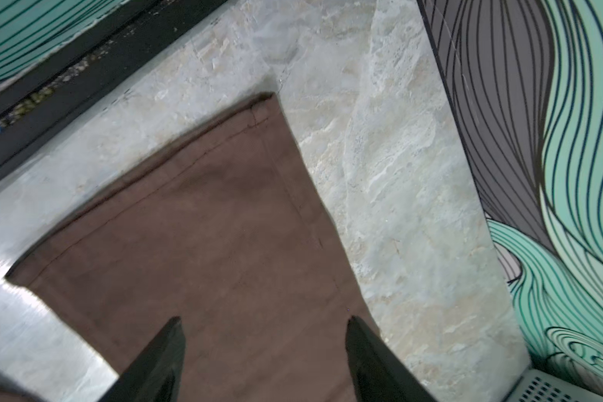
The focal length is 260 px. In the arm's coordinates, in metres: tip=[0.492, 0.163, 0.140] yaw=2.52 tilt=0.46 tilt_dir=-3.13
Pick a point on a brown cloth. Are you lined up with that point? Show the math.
Brown cloth: pixel (222, 222)
Going straight down, the gripper lands at: (204, 215)
Offset right in the picture: about 0.014 m
Offset up in the picture: about -0.008 m
Picture right, in the arm's axes = (cos(yaw), sin(yaw)) = (cos(2.52), sin(2.52)) = (-0.813, 0.582)
Picture up, in the arm's axes = (-sin(yaw), cos(yaw)) = (-0.582, -0.813)
Move = offset right * picture right + offset up * picture up = 0.014 * (-0.813, 0.582) + (-0.008) * (-0.582, -0.813) = (-0.007, 0.015) m
New position = tip + move = (0.492, 0.163) + (-0.007, 0.015) = (0.485, 0.178) m
Length of the move = sqrt((-0.007)^2 + 0.015^2) = 0.017 m
Lined up (within 0.02 m)? 0.017 < 0.02, so yes
